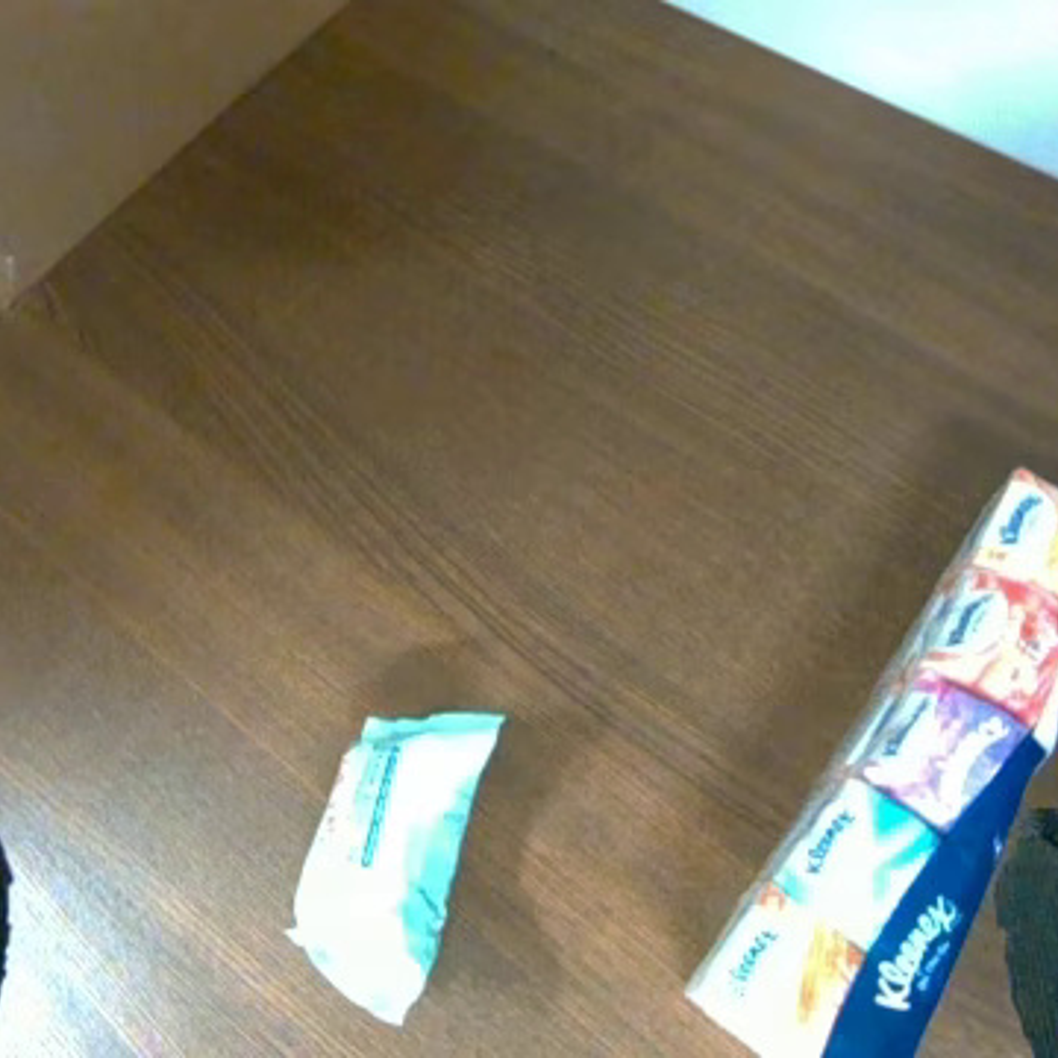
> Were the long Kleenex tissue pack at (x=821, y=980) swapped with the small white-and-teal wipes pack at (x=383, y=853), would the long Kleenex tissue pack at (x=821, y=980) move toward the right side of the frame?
no
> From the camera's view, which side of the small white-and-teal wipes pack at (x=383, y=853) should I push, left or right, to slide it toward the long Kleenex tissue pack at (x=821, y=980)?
left
